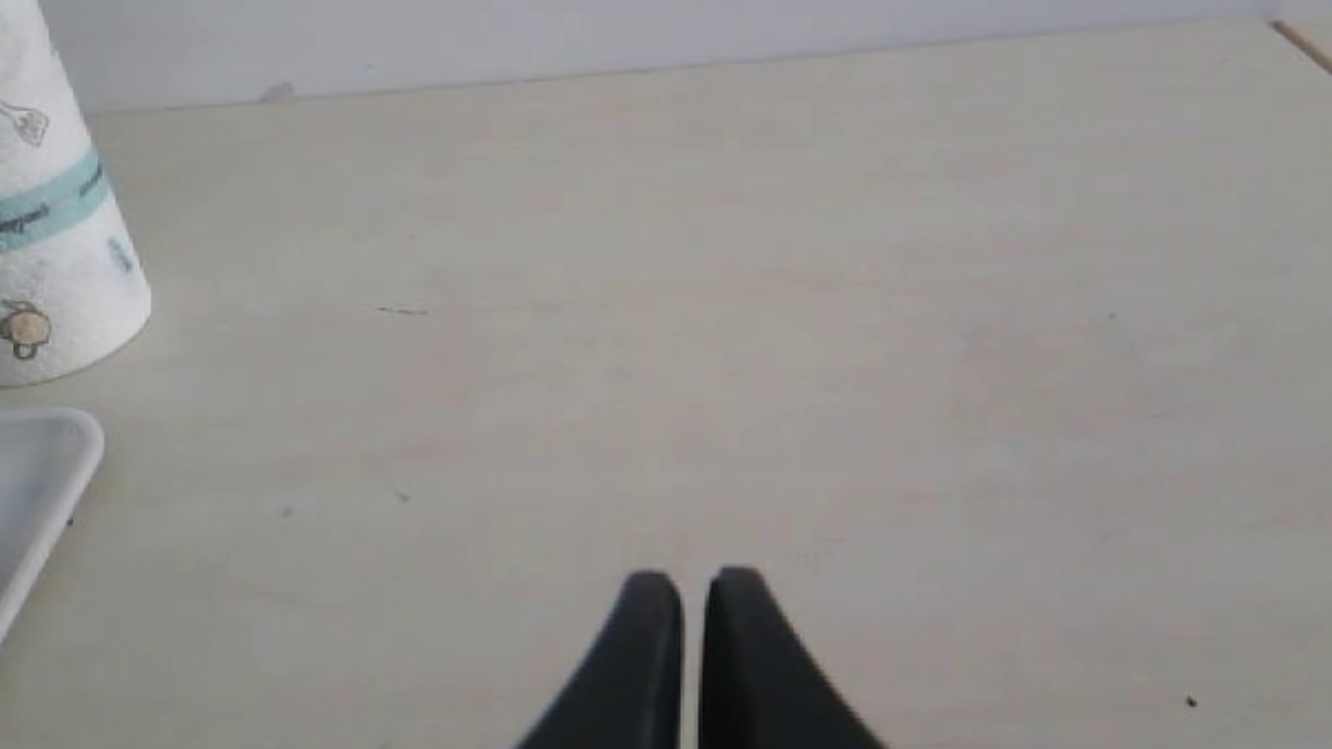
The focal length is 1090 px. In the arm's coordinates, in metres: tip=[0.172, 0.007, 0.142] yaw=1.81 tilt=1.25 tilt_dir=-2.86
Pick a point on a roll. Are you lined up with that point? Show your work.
Roll: at (52, 249)
Going straight down, the gripper lands: below the picture
Error right in the picture ≈ -0.259 m
Error up in the picture ≈ 0.283 m
Picture right, in the arm's axes = (cos(yaw), sin(yaw)) = (cos(1.81), sin(1.81)) = (-0.237, 0.972)
Picture up, in the arm's axes = (-sin(yaw), cos(yaw)) = (-0.972, -0.237)
Move = error right × picture right + error up × picture up = -0.259 × (-0.237, 0.972) + 0.283 × (-0.972, -0.237) = (-0.214, -0.319) m
Goal = tip + move = (0.172, 0.007) + (-0.214, -0.319) = (-0.042, -0.312) m
Length of the move = √((-0.214)² + (-0.319)²) = 0.384 m
Lined up (within 0.02 m)? 0.384 ≥ 0.02, so no
